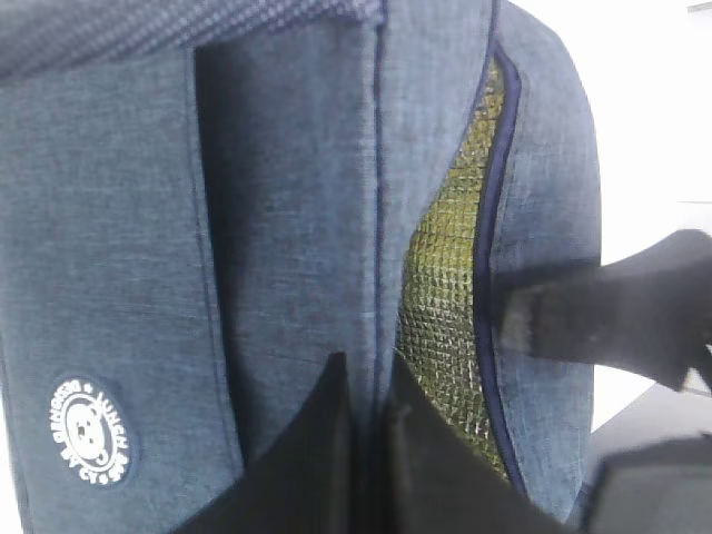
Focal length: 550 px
The distance from the camera to the point at (x=437, y=435) is 8.4 cm.
The point at (x=468, y=461) has a depth from the camera of 7.7 cm.
As far as I can tell, the point at (x=462, y=455) is 7.9 cm from the camera.
In this image, the depth of the point at (x=418, y=438) is roughly 8.3 cm.
Relative to the camera, the point at (x=399, y=493) sits at a depth of 7.0 cm.
Along the optical axis, the point at (x=383, y=392) is offset behind the point at (x=398, y=486) by 2.5 cm.
